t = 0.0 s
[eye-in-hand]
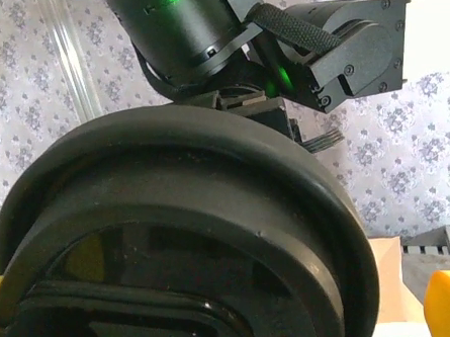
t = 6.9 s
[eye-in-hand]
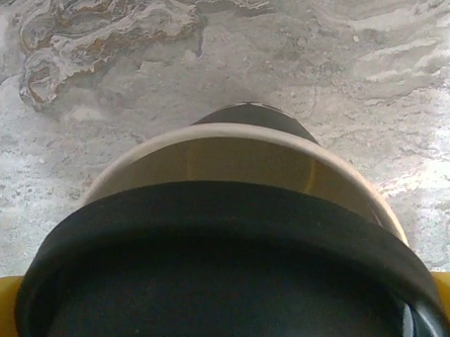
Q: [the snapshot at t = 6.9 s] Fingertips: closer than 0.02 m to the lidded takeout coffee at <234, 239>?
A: No
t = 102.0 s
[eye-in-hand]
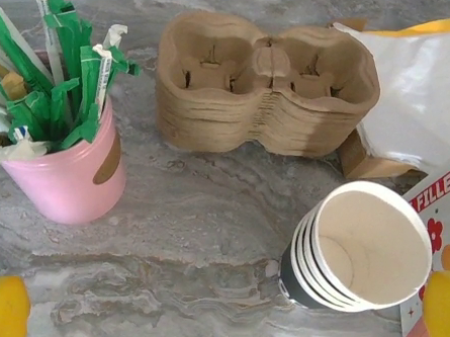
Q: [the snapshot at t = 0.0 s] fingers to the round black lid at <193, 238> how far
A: The gap between the jaw tips and the round black lid at <193, 238> is about 0.037 m.
